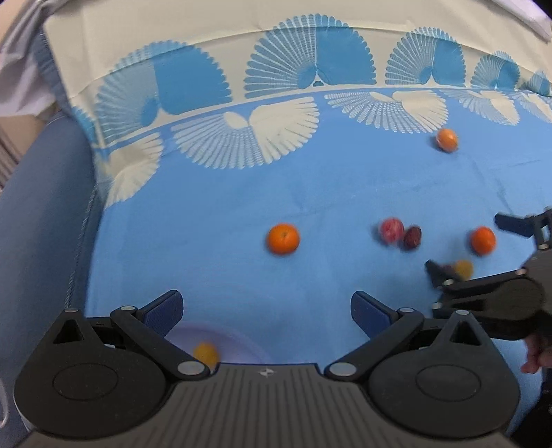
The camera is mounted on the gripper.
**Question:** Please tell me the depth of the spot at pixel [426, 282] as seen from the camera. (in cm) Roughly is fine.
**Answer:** Around 26 centimeters.

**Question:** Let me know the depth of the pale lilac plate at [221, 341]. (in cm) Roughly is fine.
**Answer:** Around 24 centimeters.

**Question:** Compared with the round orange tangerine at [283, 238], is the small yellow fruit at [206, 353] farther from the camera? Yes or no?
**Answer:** No.

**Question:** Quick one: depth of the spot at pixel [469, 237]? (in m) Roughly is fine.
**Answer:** Around 0.28 meters.

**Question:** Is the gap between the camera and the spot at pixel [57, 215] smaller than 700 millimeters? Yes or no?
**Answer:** Yes.

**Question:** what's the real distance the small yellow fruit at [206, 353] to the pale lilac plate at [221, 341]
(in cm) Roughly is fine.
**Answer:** Around 2 centimeters.

